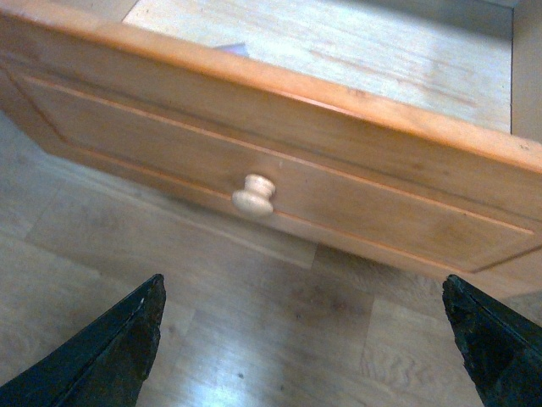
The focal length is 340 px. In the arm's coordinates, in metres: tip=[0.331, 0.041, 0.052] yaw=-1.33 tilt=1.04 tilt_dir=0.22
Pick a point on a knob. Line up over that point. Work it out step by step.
Knob: pixel (252, 193)
Spot straight below the gripper: (265, 371)
Gap right in the picture ≈ -0.017 m
Gap up in the picture ≈ 0.070 m
Picture right, in the arm's axes = (cos(yaw), sin(yaw)) = (cos(-1.33), sin(-1.33)) = (0.238, -0.971)
Picture up, in the arm's axes = (-sin(yaw), cos(yaw)) = (0.971, 0.238)
Move = gap right × picture right + gap up × picture up = -0.017 × (0.238, -0.971) + 0.070 × (0.971, 0.238) = (0.064, 0.033) m
Goal = tip + move = (0.331, 0.041) + (0.064, 0.033) = (0.395, 0.074) m
Length of the move = √(0.064² + 0.033²) = 0.072 m
Lined up to begin with (within 0.02 m)? 0.072 ≥ 0.02, so no
